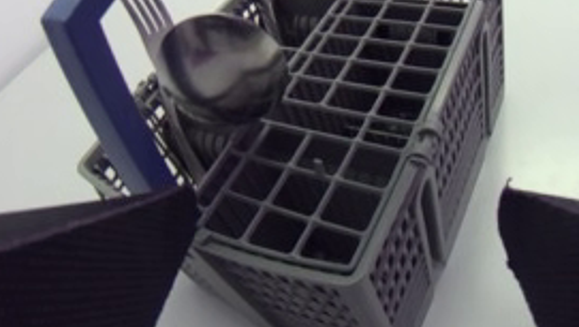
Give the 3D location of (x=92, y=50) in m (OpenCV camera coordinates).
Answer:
(-0.057, -0.030, 0.127)

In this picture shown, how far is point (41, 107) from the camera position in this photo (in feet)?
1.67

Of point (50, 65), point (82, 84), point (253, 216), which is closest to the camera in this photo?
point (82, 84)

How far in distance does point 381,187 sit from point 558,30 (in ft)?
0.90

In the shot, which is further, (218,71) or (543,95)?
(543,95)

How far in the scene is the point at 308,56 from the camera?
0.21 metres

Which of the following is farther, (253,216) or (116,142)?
(253,216)

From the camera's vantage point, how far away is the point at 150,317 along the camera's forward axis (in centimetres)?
8.6

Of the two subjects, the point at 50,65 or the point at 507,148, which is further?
the point at 50,65

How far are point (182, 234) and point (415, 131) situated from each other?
0.10 meters

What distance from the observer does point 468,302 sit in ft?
0.79

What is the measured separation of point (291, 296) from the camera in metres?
0.18

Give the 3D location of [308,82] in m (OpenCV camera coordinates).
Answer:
(0.008, -0.035, 0.206)

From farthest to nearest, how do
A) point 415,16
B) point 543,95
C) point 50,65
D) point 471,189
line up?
point 50,65 > point 543,95 > point 471,189 > point 415,16

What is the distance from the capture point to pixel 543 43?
0.34 m

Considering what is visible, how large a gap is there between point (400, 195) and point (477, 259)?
0.12 meters

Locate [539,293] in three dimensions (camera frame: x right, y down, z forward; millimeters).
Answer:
(49, 28, 86)

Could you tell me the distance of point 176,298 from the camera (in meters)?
0.30

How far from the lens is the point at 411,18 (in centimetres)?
22.0

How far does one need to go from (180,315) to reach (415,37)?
0.706 feet

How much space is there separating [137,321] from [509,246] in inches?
3.16

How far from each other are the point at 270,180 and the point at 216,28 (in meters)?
0.06

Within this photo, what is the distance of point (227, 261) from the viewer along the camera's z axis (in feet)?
0.57
